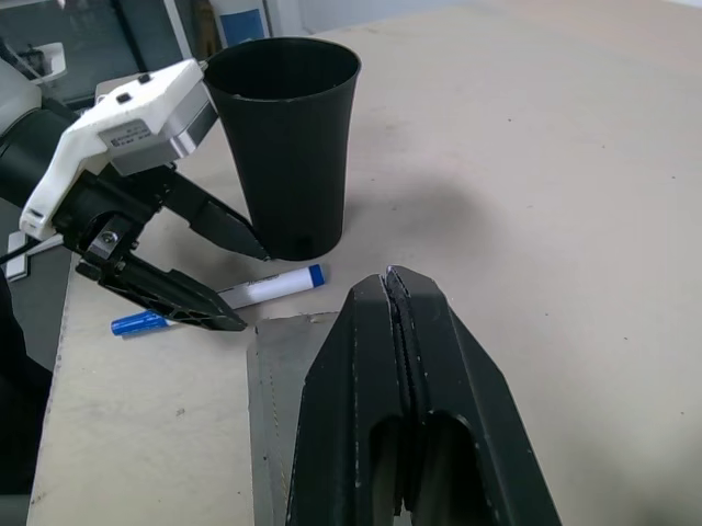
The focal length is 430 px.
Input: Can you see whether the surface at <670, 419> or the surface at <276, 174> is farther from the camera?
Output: That would be the surface at <276, 174>.
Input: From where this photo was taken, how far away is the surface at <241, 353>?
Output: It's about 24.0 cm away.
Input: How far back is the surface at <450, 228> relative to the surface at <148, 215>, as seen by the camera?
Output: The surface at <450, 228> is farther by 8.3 cm.
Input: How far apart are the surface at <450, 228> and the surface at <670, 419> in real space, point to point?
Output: Roughly 16.0 cm in a straight line.
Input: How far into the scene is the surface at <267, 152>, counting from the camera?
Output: Roughly 23.0 cm from the viewpoint.
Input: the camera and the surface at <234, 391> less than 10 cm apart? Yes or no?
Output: no
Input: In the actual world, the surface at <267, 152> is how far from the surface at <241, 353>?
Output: My estimate is 11.0 cm.
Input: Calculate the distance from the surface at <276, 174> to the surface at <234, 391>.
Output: Roughly 11.9 cm in a straight line.
